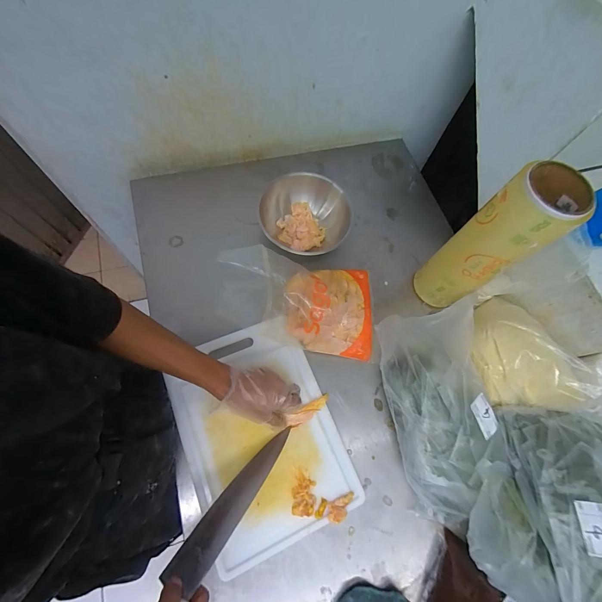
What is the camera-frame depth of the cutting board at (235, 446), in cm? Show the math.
Edges: (210, 342), (295, 542)
Actual size across the view ≈ 37.6 cm
Size in pixels = sqrt((295 - 210)^2 + (542 - 342)^2) = 217 px
Focal length ≈ 300 px
Distance from the camera = focal length * actual size / size in pixels = 300 * 37.6 / 217 = 52.0 cm
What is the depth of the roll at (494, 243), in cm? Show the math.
Edges: (413, 287), (587, 179)
Actual size across the view ≈ 35.3 cm
Size in pixels = sqrt((587 - 413)^2 + (287 - 179)^2) = 205 px
Distance from the camera = focal length * actual size / size in pixels = 300 * 35.3 / 205 = 51.7 cm
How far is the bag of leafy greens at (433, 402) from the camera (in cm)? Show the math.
Edges: (420, 315), (465, 537)
Actual size across the view ≈ 37.9 cm
Size in pixels = sqrt((465 - 420)^2 + (537 - 315)^2) = 227 px
Distance from the camera = focal length * actual size / size in pixels = 300 * 37.9 / 227 = 50.1 cm
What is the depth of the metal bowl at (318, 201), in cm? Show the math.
Edges: (258, 213), (352, 214)
Actual size across the view ≈ 20.4 cm
Size in pixels = sqrt((352 - 258)^2 + (214 - 213)^2) = 94 px
Distance from the camera = focal length * actual size / size in pixels = 300 * 20.4 / 94 = 65.1 cm
